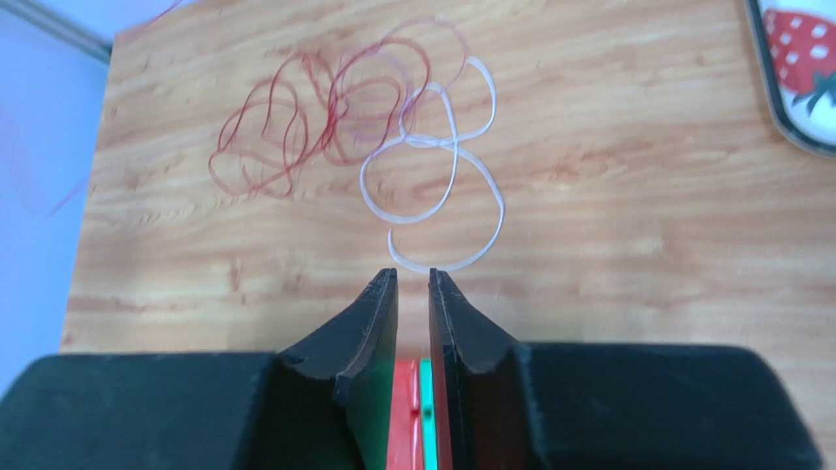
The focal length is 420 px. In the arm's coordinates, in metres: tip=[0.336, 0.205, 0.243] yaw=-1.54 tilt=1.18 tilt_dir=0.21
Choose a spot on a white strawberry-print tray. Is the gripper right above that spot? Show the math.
White strawberry-print tray: pixel (793, 23)
Going straight down, the gripper lands at: (523, 319)
Offset right in the picture ≈ 0.217 m
Offset up in the picture ≈ 0.208 m
Picture right, in the arm's axes = (cos(yaw), sin(yaw)) = (cos(-1.54), sin(-1.54)) = (0.031, -1.000)
Picture up, in the arm's axes = (-sin(yaw), cos(yaw)) = (1.000, 0.031)
Move = offset right × picture right + offset up × picture up = 0.217 × (0.031, -1.000) + 0.208 × (1.000, 0.031) = (0.215, -0.211) m
Target = tip + move = (0.336, 0.205) + (0.215, -0.211) = (0.551, -0.006) m
Distance to move = √(0.215² + (-0.211)²) = 0.301 m
Lined up (within 0.02 m)? 0.301 ≥ 0.02, so no
